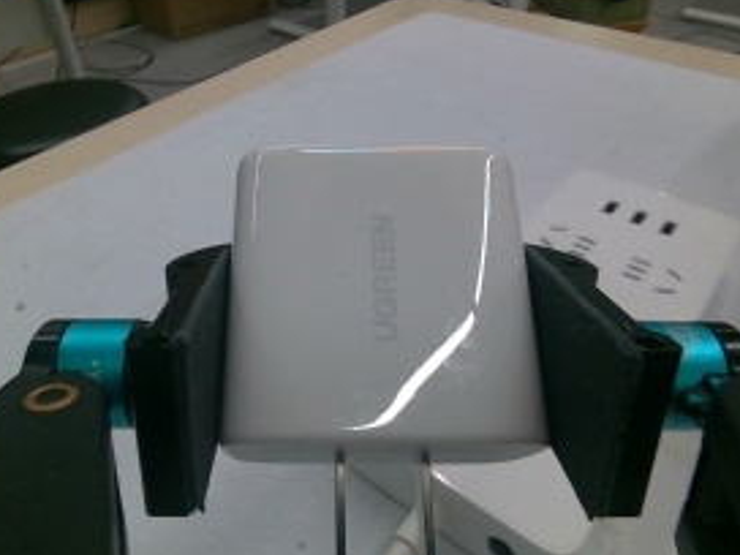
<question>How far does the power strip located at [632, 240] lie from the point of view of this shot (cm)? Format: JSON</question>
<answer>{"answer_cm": 28.9}</answer>
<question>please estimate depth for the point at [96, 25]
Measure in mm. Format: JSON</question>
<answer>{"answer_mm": 2341}</answer>
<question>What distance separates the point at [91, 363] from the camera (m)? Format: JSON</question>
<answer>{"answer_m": 0.078}</answer>
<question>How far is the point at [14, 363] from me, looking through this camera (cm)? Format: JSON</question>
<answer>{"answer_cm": 25.6}</answer>
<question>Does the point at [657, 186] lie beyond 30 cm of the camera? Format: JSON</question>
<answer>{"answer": true}</answer>
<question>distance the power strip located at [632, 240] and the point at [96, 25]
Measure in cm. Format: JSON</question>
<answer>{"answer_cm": 260.6}</answer>
